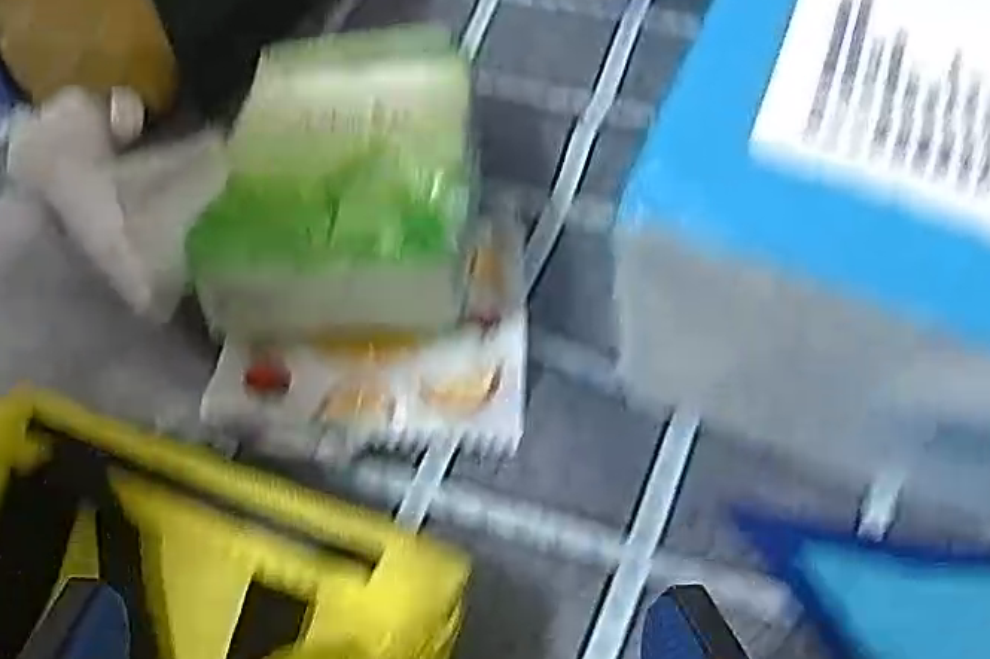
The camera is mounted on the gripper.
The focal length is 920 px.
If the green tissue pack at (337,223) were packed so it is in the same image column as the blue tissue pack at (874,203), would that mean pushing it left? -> no
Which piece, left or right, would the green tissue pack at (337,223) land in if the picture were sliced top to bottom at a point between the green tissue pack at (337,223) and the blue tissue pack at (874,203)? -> left
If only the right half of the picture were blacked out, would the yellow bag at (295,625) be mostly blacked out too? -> no
